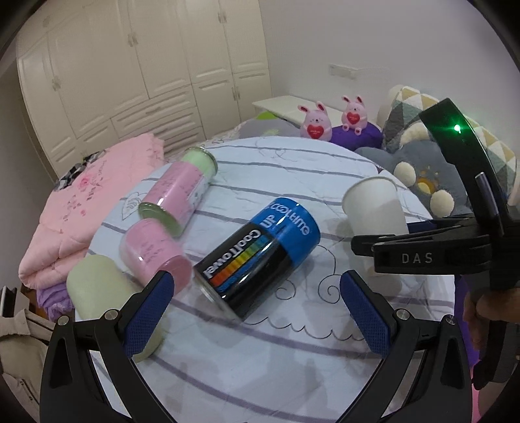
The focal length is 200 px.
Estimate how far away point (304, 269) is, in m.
0.196
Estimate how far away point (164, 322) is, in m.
0.169
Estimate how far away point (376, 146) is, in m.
0.716
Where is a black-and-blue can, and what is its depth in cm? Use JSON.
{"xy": [260, 257], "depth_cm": 15.0}
